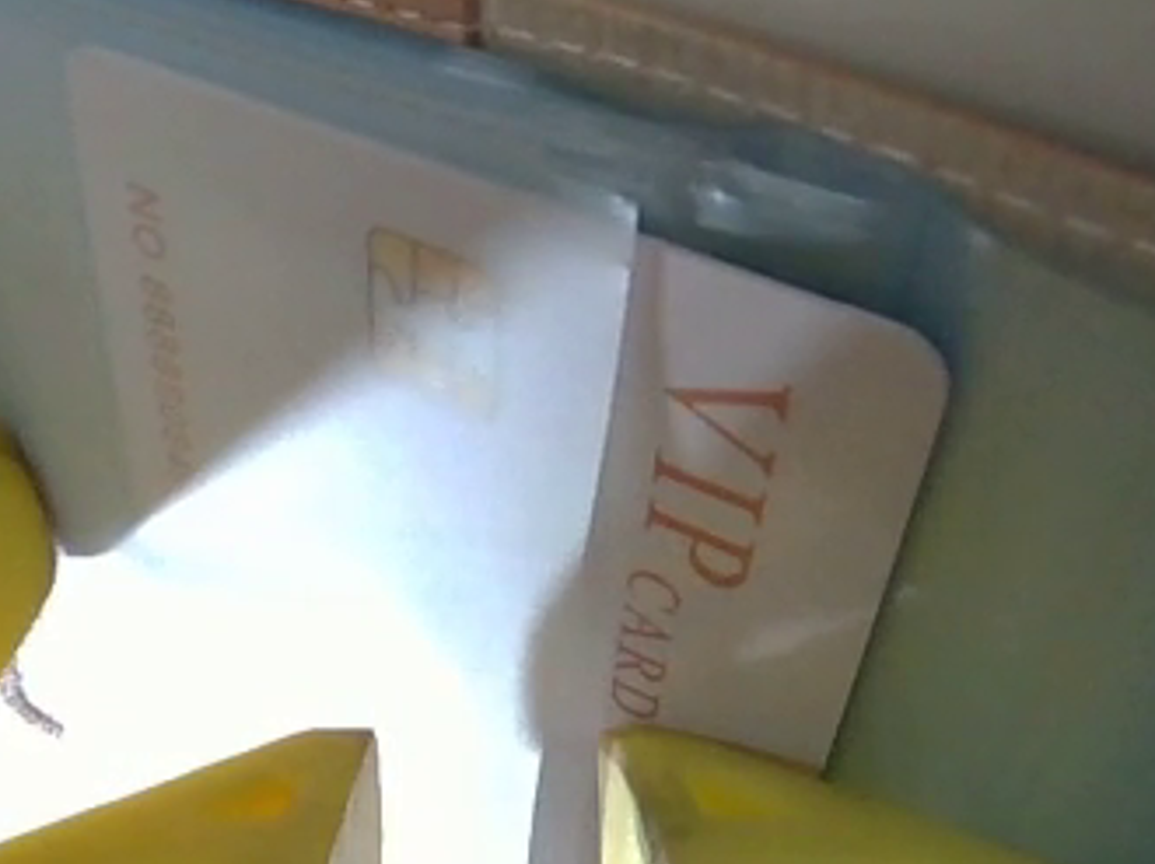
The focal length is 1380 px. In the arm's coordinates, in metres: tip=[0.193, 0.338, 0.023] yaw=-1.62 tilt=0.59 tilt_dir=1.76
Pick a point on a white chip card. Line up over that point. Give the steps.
White chip card: pixel (316, 480)
Going straight down, the gripper lands at: (533, 751)
Gap right in the image ≈ -0.018 m
Gap up in the image ≈ 0.018 m
Image right, in the arm's axes = (cos(yaw), sin(yaw)) = (cos(-1.62), sin(-1.62)) = (-0.049, -0.999)
Image up, in the arm's axes = (-sin(yaw), cos(yaw)) = (0.999, -0.049)
Move = gap right * image right + gap up * image up = -0.018 * (-0.049, -0.999) + 0.018 * (0.999, -0.049) = (0.019, 0.017) m
Target = tip + move = (0.193, 0.338) + (0.019, 0.017) = (0.212, 0.355) m
Length of the move = sqrt(0.019^2 + 0.017^2) = 0.025 m
Already lined up (within 0.02 m)? 0.025 >= 0.02, so no
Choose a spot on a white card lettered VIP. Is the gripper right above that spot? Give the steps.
White card lettered VIP: pixel (768, 480)
Going straight down, the gripper lands at: (533, 751)
Gap right in the image ≈ 0.013 m
Gap up in the image ≈ 0.032 m
Image right, in the arm's axes = (cos(yaw), sin(yaw)) = (cos(-1.62), sin(-1.62)) = (-0.049, -0.999)
Image up, in the arm's axes = (-sin(yaw), cos(yaw)) = (0.999, -0.049)
Move = gap right * image right + gap up * image up = 0.013 * (-0.049, -0.999) + 0.032 * (0.999, -0.049) = (0.031, -0.015) m
Target = tip + move = (0.193, 0.338) + (0.031, -0.015) = (0.224, 0.323) m
Length of the move = sqrt(0.031^2 + (-0.015)^2) = 0.034 m
Lined up (within 0.02 m)? 0.034 >= 0.02, so no
